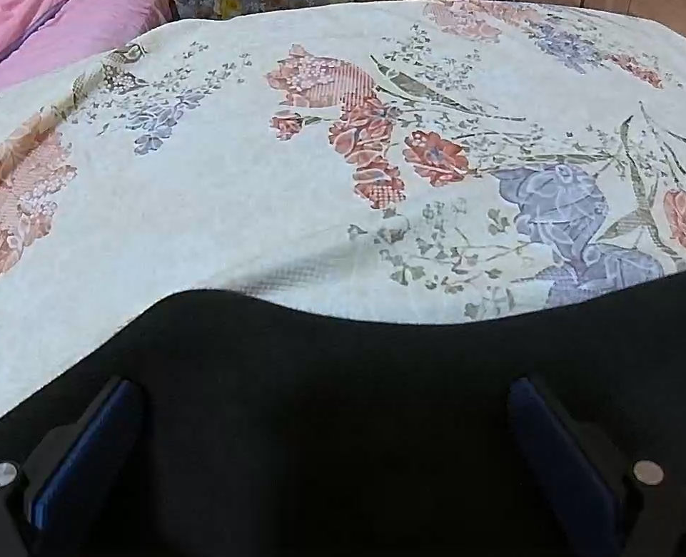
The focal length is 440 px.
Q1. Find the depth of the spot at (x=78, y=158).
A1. roughly 190mm

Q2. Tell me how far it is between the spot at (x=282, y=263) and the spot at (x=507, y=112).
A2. roughly 142mm

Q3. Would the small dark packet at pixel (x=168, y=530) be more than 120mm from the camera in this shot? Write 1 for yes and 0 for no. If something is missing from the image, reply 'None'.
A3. None

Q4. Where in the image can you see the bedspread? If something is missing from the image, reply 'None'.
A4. (x=256, y=160)

